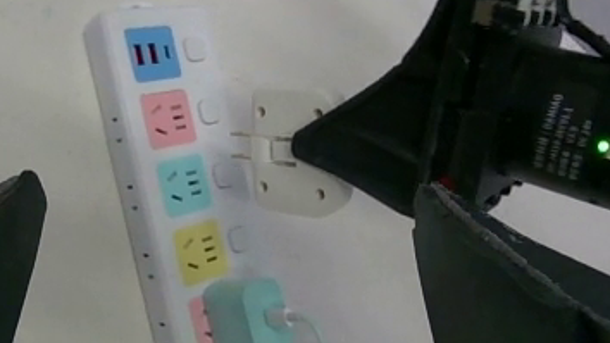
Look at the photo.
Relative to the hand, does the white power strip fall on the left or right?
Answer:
left
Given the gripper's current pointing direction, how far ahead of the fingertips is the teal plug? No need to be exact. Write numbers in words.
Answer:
three inches
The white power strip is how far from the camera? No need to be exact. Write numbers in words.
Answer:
sixteen inches
